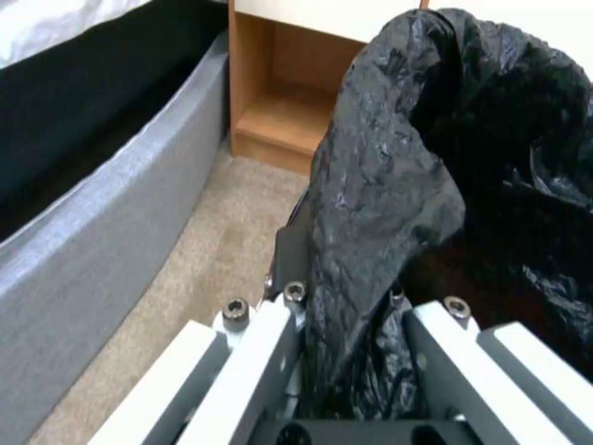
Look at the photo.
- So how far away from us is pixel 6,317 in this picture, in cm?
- Maybe 31.4cm.
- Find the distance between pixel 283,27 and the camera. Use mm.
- Estimated at 906mm.
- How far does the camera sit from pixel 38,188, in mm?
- The camera is 369mm from pixel 38,188.
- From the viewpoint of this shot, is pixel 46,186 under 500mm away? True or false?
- True
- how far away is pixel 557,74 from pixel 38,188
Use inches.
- They're about 19.8in apart.
